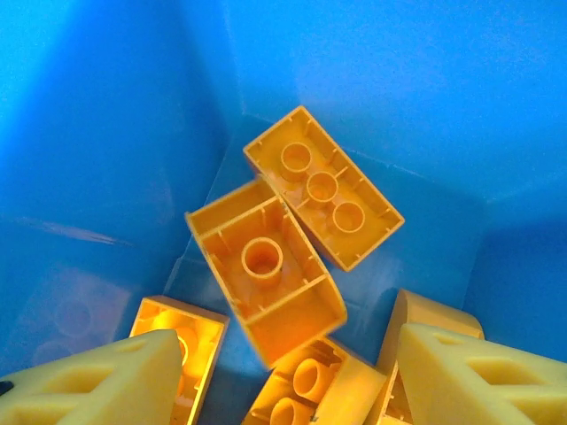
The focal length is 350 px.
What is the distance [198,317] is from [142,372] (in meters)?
0.062

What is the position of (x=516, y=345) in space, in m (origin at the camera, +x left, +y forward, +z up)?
(-0.085, 0.125, -0.049)

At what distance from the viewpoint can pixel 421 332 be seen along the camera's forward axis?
83 mm

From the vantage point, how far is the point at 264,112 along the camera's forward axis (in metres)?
0.165

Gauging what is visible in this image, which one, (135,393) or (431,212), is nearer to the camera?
(135,393)

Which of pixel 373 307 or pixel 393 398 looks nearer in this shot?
pixel 393 398

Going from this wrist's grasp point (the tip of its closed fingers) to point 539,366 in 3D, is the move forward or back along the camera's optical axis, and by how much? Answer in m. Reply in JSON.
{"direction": "back", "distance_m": 0.027}

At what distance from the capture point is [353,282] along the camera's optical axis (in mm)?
157

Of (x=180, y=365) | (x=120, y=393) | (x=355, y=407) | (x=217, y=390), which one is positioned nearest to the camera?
(x=120, y=393)

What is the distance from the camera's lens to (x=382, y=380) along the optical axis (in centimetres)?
12.5

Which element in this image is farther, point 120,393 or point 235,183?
point 235,183

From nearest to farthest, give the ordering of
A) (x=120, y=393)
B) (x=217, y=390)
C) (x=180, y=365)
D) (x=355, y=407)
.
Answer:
(x=120, y=393), (x=180, y=365), (x=355, y=407), (x=217, y=390)

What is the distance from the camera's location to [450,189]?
6.39 inches

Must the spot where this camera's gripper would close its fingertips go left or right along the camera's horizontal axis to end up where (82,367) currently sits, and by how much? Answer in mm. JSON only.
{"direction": "left", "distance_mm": 43}

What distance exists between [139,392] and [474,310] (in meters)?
0.139

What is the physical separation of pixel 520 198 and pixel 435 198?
35 millimetres

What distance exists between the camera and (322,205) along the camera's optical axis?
0.146m

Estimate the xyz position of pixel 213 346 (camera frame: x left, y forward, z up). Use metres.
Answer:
(0.029, 0.138, -0.054)

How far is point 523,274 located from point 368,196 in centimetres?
6.8

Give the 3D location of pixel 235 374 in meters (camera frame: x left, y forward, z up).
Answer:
(0.021, 0.147, -0.069)

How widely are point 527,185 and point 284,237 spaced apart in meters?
0.105

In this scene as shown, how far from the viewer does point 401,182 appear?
6.49 inches

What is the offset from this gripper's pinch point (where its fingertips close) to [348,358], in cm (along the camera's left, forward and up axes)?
(-2.2, 3.1, -1.7)

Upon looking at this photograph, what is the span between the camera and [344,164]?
0.487ft

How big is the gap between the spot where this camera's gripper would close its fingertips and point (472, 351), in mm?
44

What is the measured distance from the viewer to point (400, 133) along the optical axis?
0.476ft
